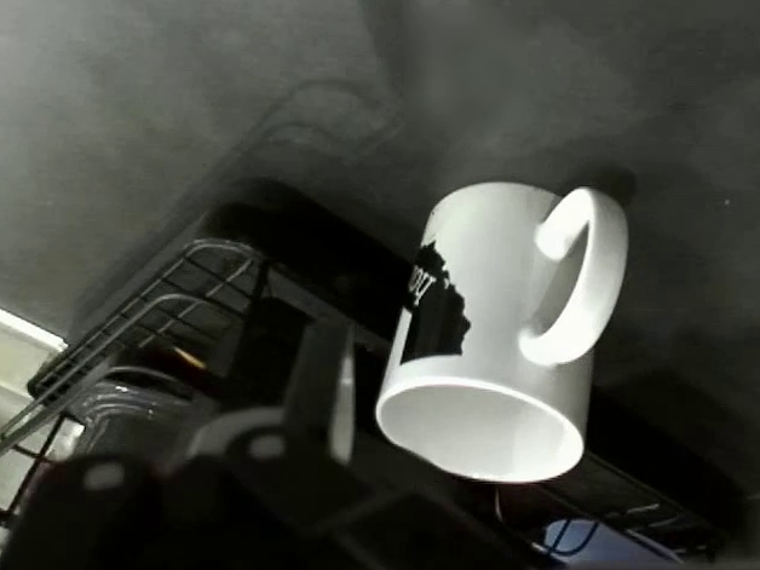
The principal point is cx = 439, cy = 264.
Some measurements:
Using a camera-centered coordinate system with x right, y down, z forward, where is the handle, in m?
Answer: (0.061, -0.020, 0.355)
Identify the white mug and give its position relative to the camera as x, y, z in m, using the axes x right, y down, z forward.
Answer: (0.031, 0.014, 0.362)
